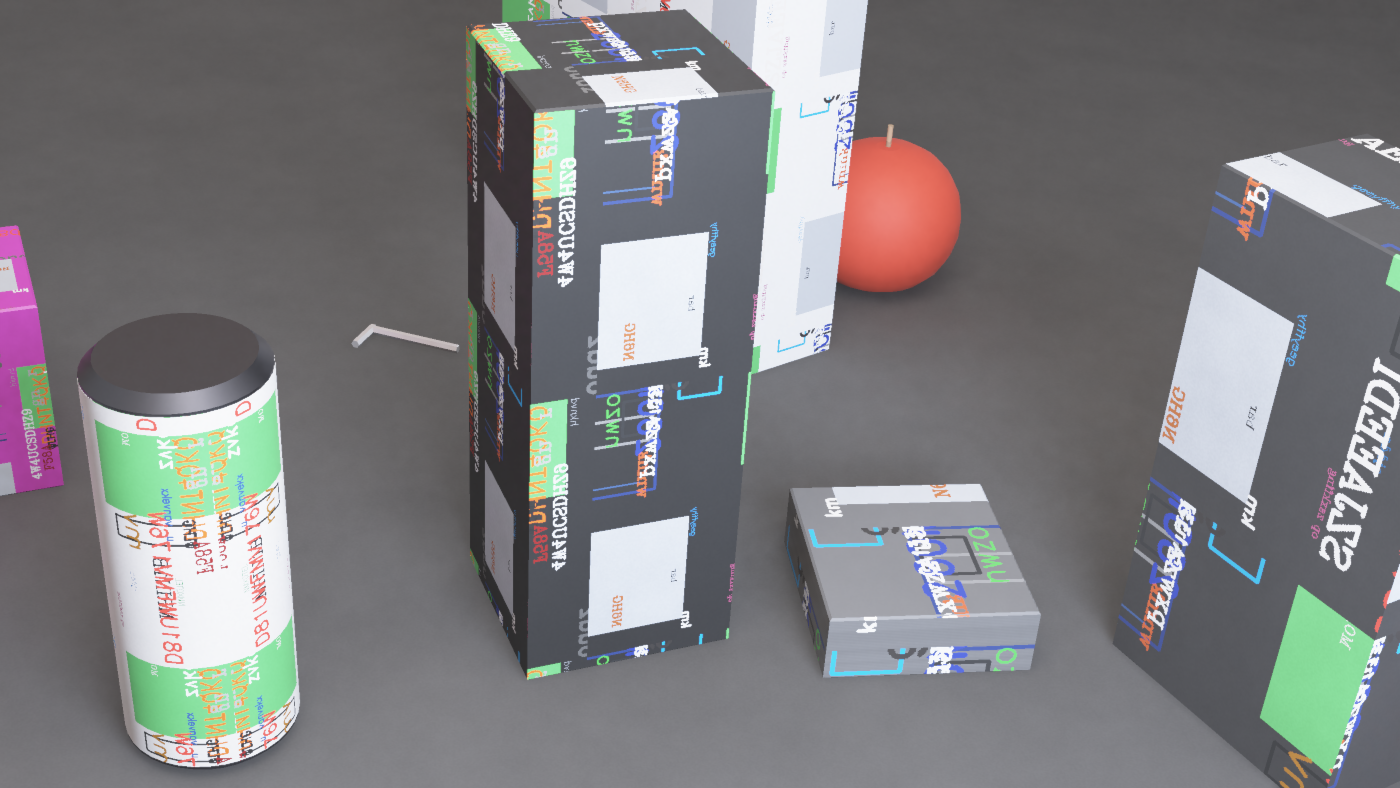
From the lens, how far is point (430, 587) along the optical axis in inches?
24.71

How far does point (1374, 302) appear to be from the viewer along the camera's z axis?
19.31 inches

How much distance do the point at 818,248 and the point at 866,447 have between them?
0.300ft

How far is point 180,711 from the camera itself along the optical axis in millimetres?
526

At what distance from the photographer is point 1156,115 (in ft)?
3.472

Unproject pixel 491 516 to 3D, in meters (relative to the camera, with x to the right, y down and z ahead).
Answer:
(-0.070, 0.041, 0.602)

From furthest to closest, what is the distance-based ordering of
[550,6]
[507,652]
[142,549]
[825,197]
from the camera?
1. [550,6]
2. [825,197]
3. [507,652]
4. [142,549]

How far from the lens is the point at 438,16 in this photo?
44.52 inches

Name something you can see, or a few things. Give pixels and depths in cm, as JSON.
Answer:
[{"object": "box", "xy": [908, 581], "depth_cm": 60.5}]

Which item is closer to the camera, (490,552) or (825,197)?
(490,552)

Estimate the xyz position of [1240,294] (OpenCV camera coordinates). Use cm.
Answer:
(16.2, -3.0, 53.3)

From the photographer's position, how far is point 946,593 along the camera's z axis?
1.970ft

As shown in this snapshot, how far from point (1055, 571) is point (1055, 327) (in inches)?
7.59

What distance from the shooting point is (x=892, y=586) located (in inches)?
23.70

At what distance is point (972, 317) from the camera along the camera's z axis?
0.825 meters

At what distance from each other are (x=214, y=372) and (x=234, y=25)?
66.6cm

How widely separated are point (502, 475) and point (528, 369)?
0.061 meters

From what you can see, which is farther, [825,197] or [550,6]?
[550,6]
